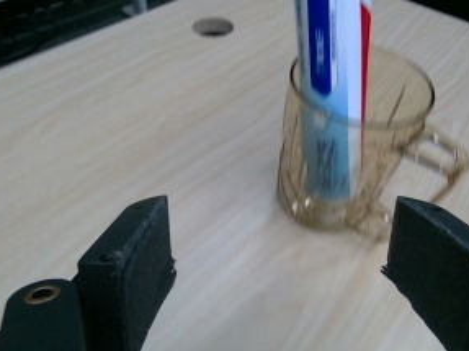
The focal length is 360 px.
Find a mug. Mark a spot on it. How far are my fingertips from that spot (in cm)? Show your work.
Where the fingertips would meet: pixel (280, 219), depth ≈ 11.4 cm
Mug: pixel (342, 152), depth ≈ 19.5 cm
Ahead = object depth − fingertip depth = 19.5 − 11.4 = 8.1 cm
Right of the fingertips ≈ 4.1 cm
Down from the fingertips ≈ -3.1 cm
Straight-line distance = √(ahead² + right² + down²) = √(8.1² + 4.1² + (-3.1)²) = 9.6 cm
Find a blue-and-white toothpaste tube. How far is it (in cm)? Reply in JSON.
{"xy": [332, 20], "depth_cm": 16.7}
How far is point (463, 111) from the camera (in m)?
0.34
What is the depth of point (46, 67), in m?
0.35
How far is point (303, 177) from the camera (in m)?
0.22
